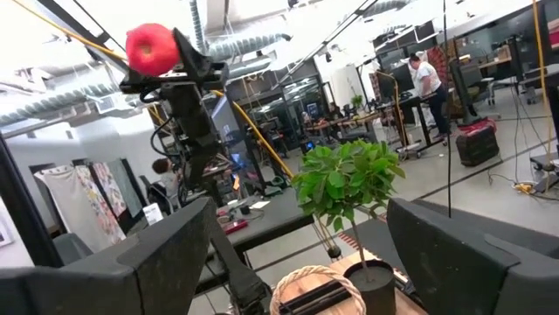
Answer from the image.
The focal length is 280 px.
**Question:** 60 mm: is the red apple wider than that? Yes or no?
**Answer:** yes

**Question:** How far does the red apple lie from the point of view of this shot?
**Answer:** In this image, the depth of the red apple is roughly 411 mm.

